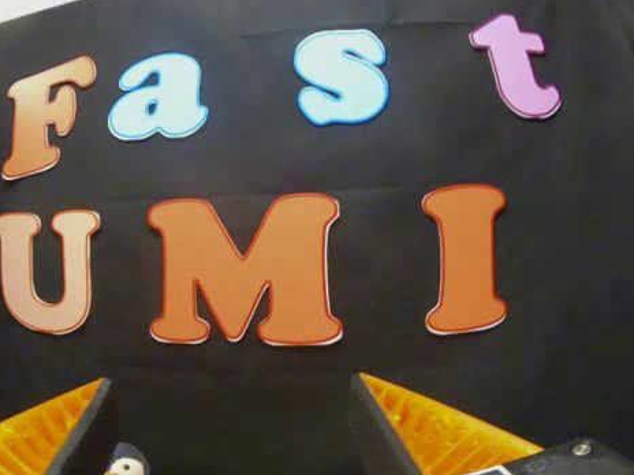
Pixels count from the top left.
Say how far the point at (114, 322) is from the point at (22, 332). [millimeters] 276 mm
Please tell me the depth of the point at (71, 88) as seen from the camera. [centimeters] 93 cm
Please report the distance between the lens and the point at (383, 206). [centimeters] 81 cm
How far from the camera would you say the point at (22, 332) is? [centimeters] 86 cm
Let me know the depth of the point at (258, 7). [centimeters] 91 cm
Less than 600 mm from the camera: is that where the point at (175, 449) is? no
